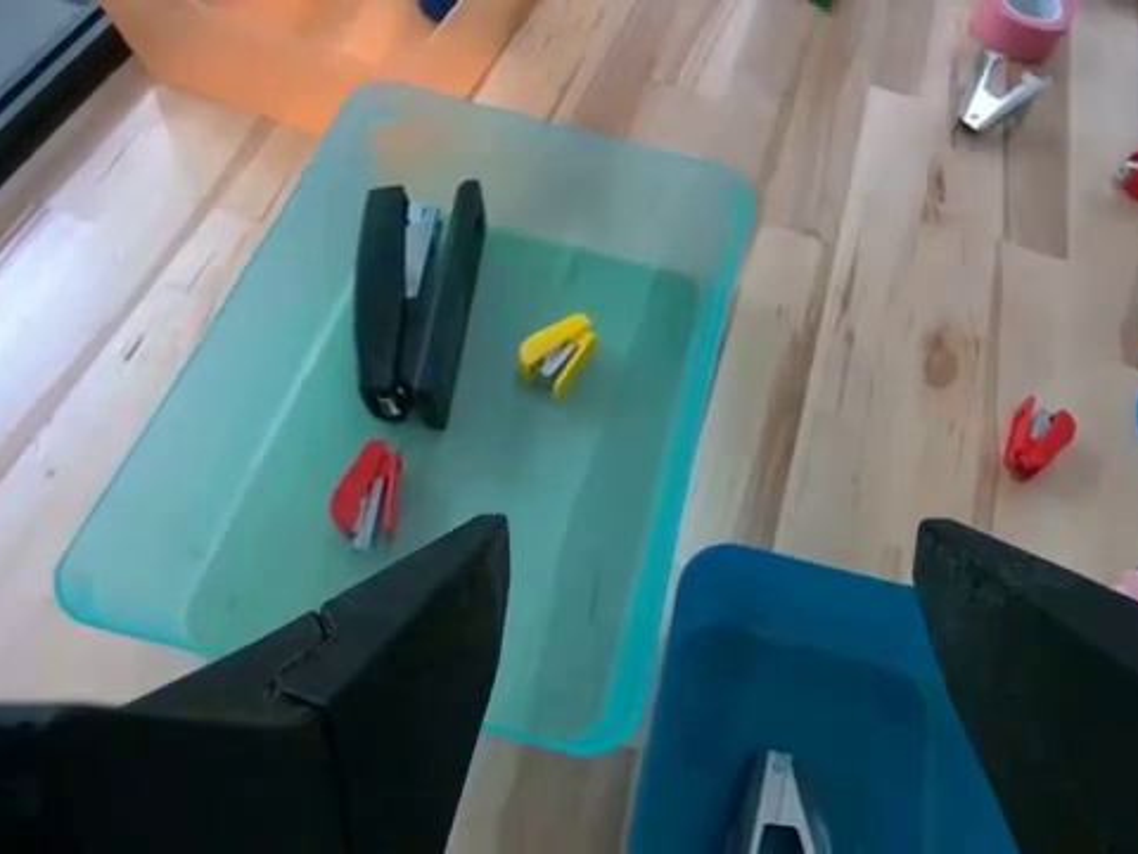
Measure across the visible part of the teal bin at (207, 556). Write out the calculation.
Real size ≈ 19.4 cm
Edge pixels: (204, 341), (687, 471)
Size in the image = √((687 - 204)² + (471 - 341)²) = 500 px
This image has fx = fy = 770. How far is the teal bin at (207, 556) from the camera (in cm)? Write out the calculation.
Depth = focal length × real size / size in the image = 770 × 19.4 / 500 = 29.9 cm
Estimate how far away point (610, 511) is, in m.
0.34
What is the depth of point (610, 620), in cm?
31.6
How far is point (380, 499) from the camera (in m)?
0.31
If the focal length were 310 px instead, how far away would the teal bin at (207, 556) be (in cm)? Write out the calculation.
Depth = focal length × real size / size in the image = 310 × 19.4 / 500 = 12.0 cm
